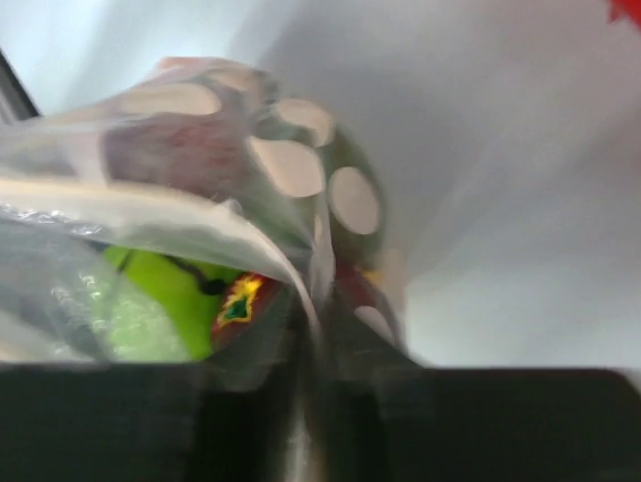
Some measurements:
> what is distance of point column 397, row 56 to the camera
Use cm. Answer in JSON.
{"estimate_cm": 26.7}
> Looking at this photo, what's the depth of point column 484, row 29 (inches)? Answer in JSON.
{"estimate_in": 9.5}
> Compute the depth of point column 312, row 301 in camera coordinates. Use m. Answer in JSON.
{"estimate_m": 0.117}
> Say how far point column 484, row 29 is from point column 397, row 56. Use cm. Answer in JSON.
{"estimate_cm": 5.1}
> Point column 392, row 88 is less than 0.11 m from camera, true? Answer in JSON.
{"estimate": false}
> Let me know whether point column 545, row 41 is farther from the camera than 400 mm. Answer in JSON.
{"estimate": false}
